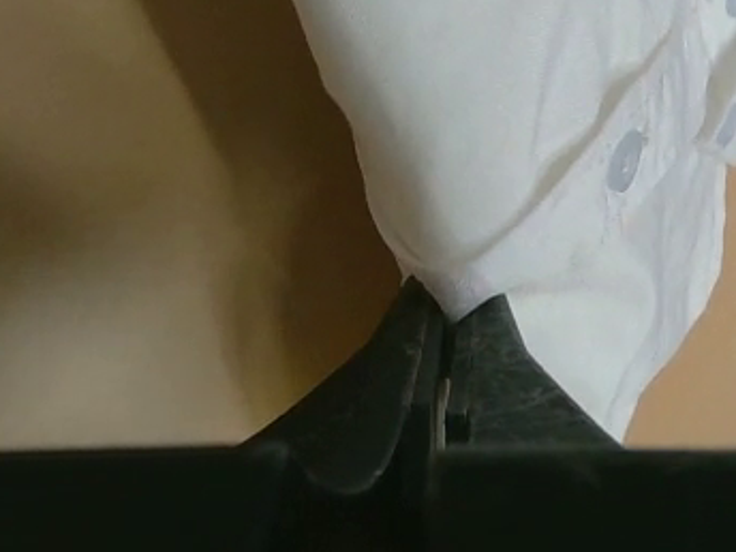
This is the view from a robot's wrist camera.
How far away does point (491,345) sit from the point where this was shot?
Options: 108mm | 50mm
108mm
How far away does point (46,285) sit from the point where this was shot?
Options: 144mm | 230mm | 90mm
144mm
How far away does point (309,146) sit from the point where this was shot?
Options: 17mm | 37mm | 173mm | 80mm
173mm
How far away does point (31,123) sit from the point where this was shot?
Options: 218mm | 133mm
133mm
